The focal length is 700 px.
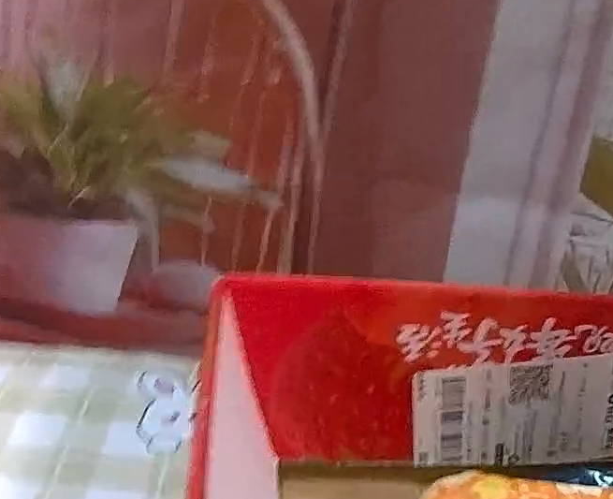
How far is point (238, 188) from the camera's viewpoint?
1.849 feet

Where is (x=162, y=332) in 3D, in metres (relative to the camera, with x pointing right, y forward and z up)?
(-0.130, 0.618, -0.071)

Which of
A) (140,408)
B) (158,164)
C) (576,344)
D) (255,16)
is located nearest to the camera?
(576,344)

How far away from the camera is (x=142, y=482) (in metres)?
0.387

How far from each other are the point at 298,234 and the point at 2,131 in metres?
0.277

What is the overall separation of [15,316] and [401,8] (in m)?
0.441

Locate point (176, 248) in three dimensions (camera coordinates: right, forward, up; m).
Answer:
(-0.111, 0.589, 0.003)

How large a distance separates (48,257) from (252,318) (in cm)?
33.1

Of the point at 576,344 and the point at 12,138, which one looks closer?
the point at 576,344

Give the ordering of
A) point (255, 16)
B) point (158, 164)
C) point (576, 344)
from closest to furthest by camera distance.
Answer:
point (576, 344) → point (255, 16) → point (158, 164)

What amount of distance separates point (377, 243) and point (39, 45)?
0.329 m

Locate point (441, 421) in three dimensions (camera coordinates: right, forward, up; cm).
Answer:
(7.4, 37.5, -9.5)

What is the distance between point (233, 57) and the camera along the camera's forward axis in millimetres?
522

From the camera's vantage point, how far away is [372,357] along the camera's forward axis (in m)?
0.358

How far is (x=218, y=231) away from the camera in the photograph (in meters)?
0.580

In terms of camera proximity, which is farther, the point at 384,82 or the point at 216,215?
the point at 216,215

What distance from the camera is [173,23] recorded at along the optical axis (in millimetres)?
516

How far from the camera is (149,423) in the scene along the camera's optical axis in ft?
1.431

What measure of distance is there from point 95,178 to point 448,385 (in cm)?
35.5

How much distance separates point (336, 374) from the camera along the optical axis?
362 mm

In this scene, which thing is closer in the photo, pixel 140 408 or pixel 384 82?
pixel 140 408

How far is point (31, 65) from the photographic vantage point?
53.9 cm

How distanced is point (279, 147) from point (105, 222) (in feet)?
0.538
